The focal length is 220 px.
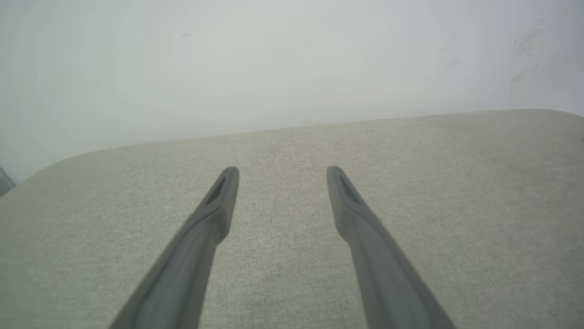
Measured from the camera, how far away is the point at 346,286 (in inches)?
6.61

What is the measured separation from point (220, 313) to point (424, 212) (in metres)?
0.202

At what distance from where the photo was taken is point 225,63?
1.649ft

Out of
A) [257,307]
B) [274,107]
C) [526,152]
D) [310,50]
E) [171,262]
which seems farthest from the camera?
[274,107]

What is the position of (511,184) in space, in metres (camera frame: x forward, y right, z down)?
(0.245, 0.252, 0.032)

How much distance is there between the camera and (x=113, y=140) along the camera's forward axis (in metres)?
0.570

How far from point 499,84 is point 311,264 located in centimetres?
75.7

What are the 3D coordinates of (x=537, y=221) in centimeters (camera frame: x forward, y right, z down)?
(20.2, 23.7, 6.4)

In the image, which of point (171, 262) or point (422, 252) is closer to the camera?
point (171, 262)

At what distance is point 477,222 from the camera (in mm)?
207

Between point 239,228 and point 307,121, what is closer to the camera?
point 239,228

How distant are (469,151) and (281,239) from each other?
0.290 m

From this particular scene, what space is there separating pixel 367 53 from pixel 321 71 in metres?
0.115

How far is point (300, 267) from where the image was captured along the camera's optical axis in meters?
0.182

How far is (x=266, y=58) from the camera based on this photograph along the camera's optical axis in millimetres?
505

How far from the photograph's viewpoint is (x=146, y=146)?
398 millimetres

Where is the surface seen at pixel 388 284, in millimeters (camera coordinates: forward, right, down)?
(56, 25, 33)

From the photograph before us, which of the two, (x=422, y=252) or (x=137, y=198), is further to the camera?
(x=137, y=198)

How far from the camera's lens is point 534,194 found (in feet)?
0.759

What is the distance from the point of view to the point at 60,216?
0.246 metres

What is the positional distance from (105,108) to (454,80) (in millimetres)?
887

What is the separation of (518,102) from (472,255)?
0.733m

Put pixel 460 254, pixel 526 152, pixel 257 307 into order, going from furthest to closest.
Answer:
pixel 526 152, pixel 460 254, pixel 257 307
